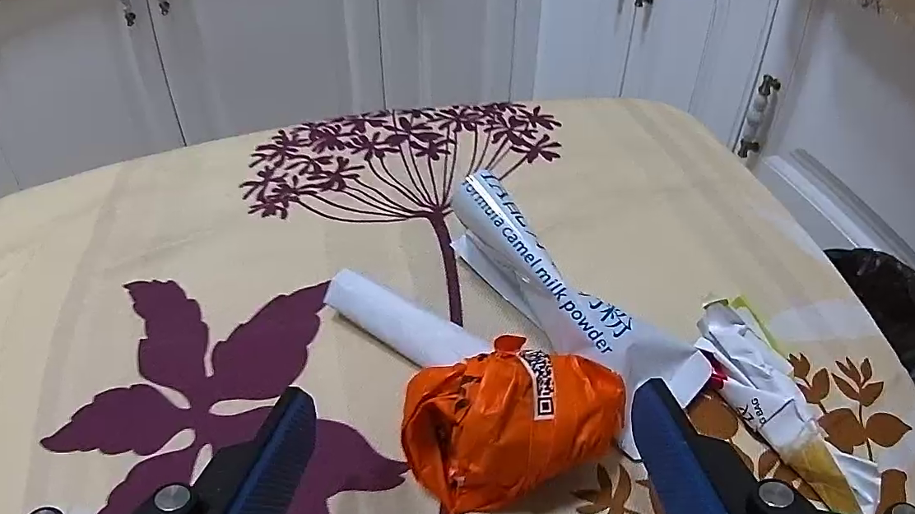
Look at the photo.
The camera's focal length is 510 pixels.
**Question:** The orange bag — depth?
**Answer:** roughly 11.1 cm

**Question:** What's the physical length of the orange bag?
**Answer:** roughly 5.9 cm

